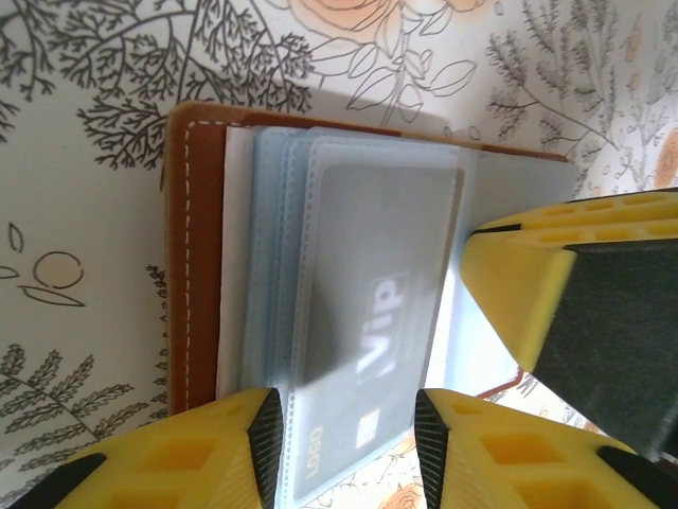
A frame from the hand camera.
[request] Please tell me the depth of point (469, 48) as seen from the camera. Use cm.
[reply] 12.2 centimetres.
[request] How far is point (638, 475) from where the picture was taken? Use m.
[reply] 0.056 metres.
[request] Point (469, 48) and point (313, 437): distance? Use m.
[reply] 0.118 metres.
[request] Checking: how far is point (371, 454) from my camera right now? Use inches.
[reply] 4.9 inches.
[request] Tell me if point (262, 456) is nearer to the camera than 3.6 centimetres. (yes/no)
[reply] No.
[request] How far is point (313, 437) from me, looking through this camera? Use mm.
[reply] 103 millimetres.
